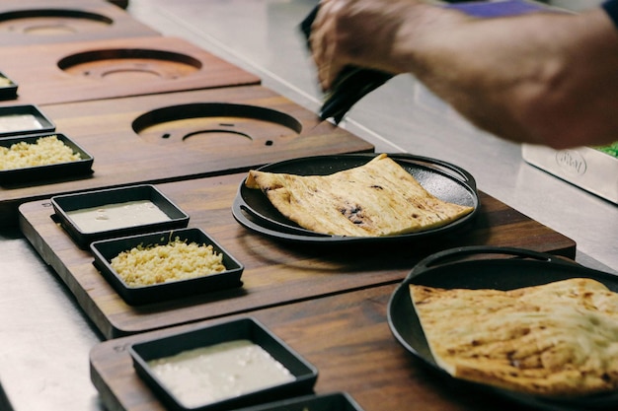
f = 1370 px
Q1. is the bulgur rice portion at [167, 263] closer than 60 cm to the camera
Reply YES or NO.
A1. NO

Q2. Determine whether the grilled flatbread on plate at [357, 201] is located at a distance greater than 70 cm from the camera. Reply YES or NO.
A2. YES

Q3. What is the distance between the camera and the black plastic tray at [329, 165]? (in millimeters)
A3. 1381 mm

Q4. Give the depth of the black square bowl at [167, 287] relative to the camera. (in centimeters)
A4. 111.4 cm

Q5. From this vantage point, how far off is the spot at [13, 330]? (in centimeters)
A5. 111.9 cm

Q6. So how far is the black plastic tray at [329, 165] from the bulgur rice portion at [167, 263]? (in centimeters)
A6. 28.8 cm

